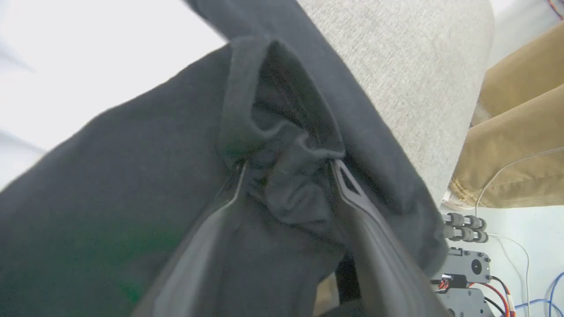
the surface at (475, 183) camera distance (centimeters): 61.2
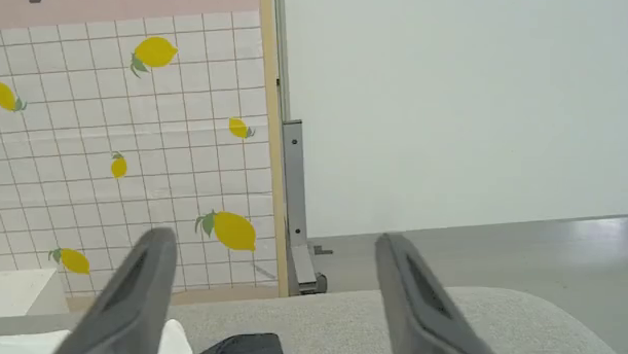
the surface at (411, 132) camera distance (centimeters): 114.9
